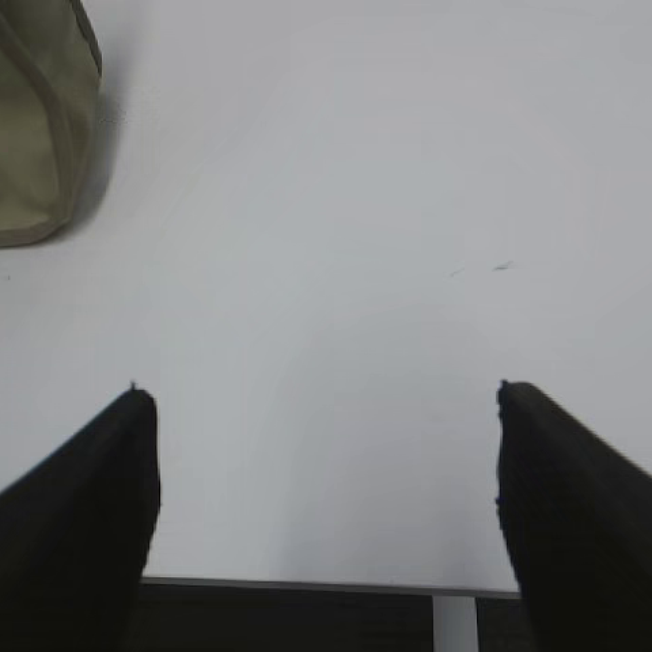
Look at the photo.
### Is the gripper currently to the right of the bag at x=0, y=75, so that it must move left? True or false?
true

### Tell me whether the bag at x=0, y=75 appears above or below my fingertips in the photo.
above

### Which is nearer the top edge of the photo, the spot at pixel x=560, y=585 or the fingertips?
the fingertips

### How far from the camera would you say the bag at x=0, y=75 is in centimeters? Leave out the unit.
35.1

